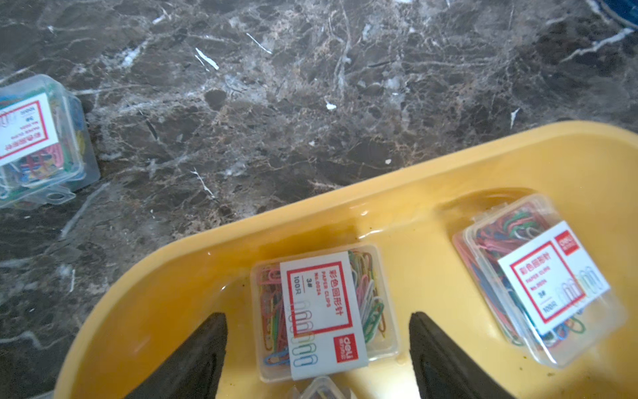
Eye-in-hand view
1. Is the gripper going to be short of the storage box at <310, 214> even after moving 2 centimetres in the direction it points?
Nope.
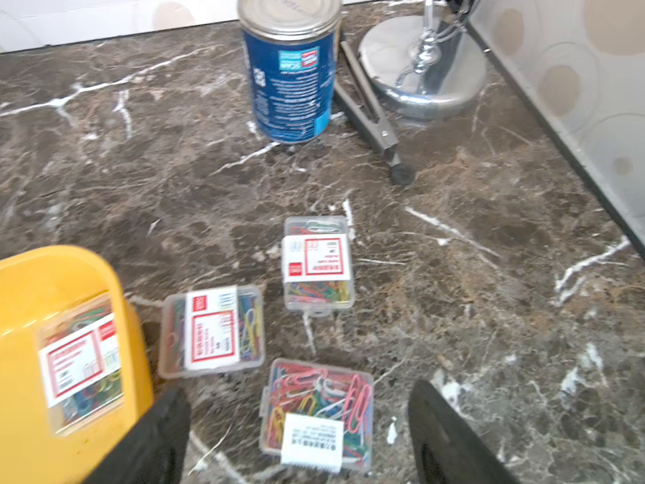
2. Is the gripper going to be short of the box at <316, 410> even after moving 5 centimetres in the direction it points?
Yep.
